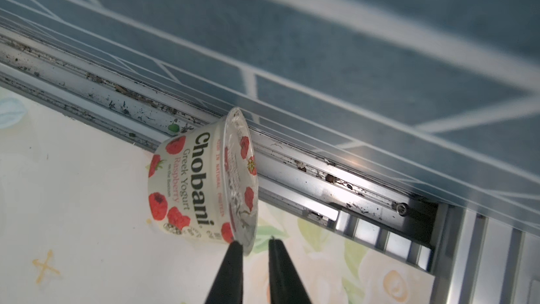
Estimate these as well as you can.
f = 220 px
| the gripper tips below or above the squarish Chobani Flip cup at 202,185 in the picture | below |
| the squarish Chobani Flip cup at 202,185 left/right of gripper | left |
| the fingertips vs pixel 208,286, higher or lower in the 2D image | higher |
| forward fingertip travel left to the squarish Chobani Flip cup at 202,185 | 1.3 inches |
